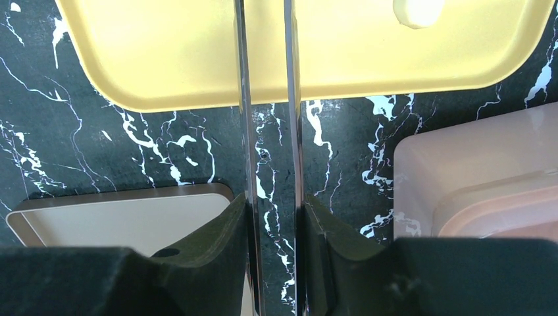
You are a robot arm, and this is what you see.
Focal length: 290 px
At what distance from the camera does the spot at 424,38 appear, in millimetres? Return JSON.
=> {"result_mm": 198}
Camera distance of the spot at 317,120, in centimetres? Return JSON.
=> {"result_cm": 23.0}
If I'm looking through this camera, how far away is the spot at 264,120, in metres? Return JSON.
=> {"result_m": 0.228}
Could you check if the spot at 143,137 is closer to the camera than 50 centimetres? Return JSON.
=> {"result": true}
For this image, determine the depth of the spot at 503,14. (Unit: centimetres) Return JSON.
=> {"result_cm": 19.2}
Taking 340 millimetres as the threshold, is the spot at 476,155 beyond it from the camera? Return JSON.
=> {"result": false}
